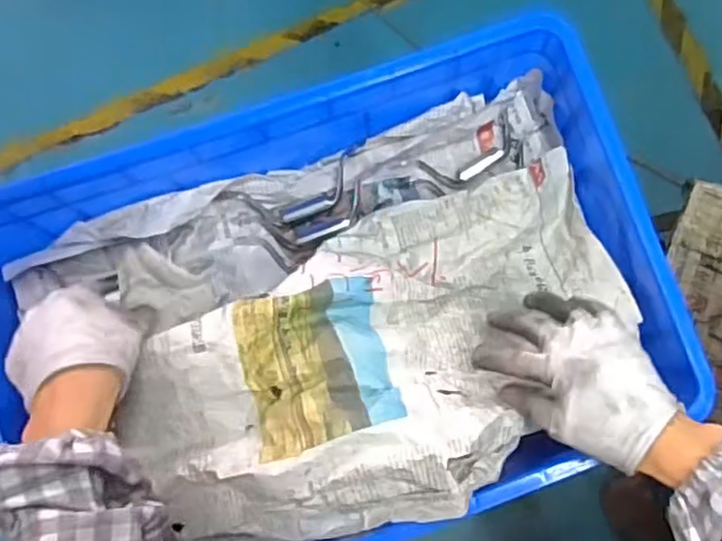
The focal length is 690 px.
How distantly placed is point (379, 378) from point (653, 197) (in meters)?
0.925

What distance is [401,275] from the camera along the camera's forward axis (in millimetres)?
579

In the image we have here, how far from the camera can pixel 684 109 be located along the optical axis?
4.054 ft

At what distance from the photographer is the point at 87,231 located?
2.012 feet

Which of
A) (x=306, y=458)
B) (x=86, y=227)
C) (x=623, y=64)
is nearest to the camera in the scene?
(x=306, y=458)

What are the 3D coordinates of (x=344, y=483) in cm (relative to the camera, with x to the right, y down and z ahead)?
(-1.1, 15.1, 48.5)

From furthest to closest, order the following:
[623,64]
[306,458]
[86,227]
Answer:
[623,64], [86,227], [306,458]

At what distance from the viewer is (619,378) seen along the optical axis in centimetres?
44.1

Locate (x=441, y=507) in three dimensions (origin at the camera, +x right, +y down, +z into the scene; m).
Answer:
(0.058, 0.171, 0.482)

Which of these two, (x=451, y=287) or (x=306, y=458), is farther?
(x=451, y=287)

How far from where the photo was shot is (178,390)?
0.527m

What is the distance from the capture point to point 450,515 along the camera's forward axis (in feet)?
1.582

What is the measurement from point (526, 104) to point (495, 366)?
273 millimetres

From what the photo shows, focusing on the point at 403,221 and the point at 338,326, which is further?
the point at 403,221

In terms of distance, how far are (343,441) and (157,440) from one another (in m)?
0.149

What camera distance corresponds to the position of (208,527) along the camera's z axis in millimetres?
522

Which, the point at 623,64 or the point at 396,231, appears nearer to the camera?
the point at 396,231

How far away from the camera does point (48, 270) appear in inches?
25.03

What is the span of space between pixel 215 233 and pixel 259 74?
73.7 centimetres

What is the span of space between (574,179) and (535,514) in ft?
2.443

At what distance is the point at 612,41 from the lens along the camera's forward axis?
1251mm

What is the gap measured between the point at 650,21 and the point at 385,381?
3.472ft

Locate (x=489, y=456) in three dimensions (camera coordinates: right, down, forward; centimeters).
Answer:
(9.8, 14.2, 51.1)
